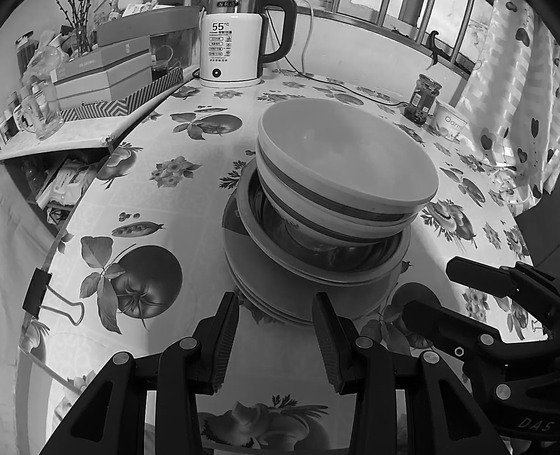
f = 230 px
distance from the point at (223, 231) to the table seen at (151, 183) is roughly 13 cm
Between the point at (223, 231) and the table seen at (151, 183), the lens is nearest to the point at (223, 231).
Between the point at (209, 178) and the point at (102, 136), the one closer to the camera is the point at (209, 178).
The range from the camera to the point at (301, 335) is 16 cm.
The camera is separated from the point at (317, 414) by 12 cm.
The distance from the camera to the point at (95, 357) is 12 cm.
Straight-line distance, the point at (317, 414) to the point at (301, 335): 6 cm.
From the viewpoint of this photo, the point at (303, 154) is 14 cm away.
